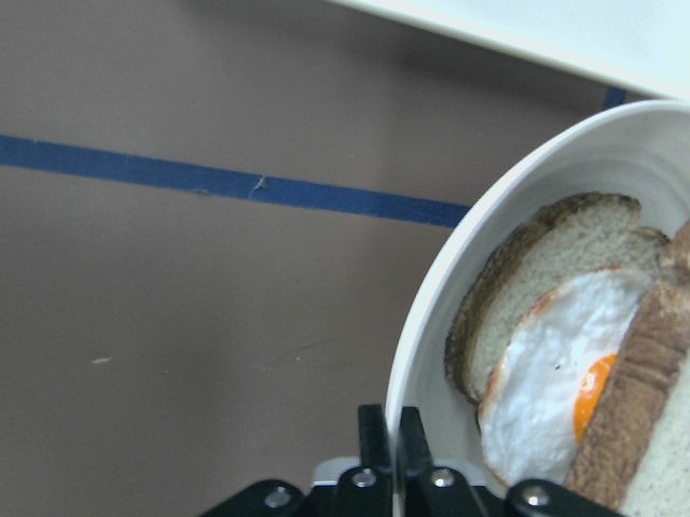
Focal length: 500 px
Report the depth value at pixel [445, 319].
Roughly 7.3 inches.
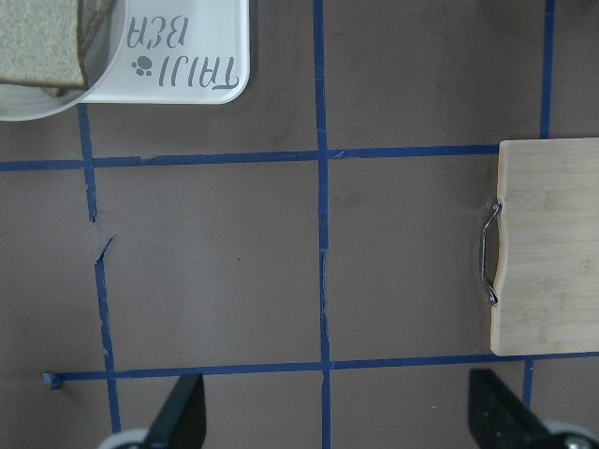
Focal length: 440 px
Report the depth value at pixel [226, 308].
Roughly 19.0 inches.
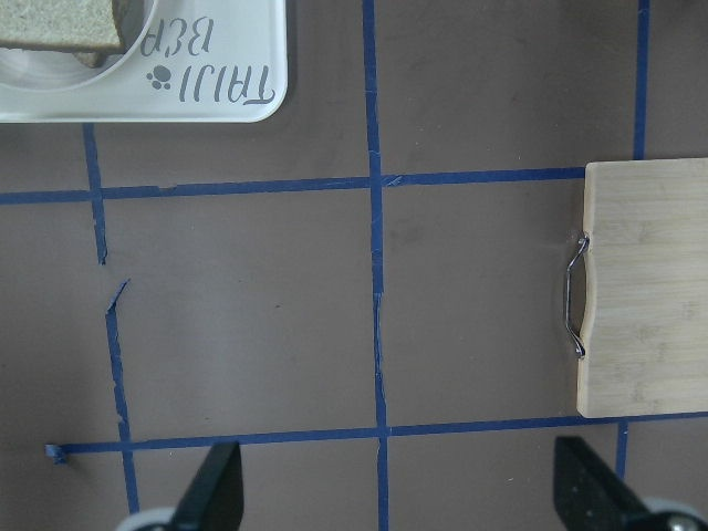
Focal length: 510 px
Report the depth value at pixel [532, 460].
Roughly 19.9 inches.
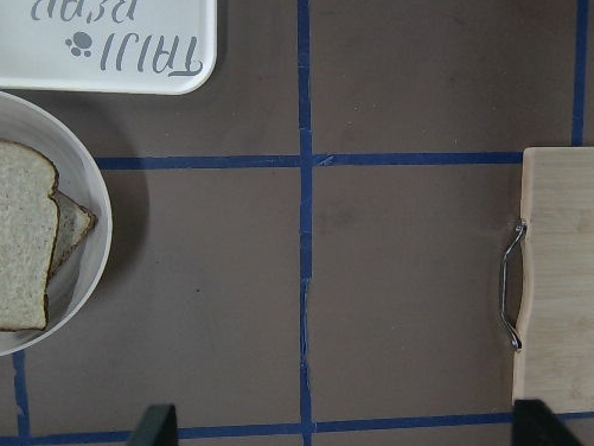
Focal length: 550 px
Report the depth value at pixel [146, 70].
Roughly 17.4 inches.
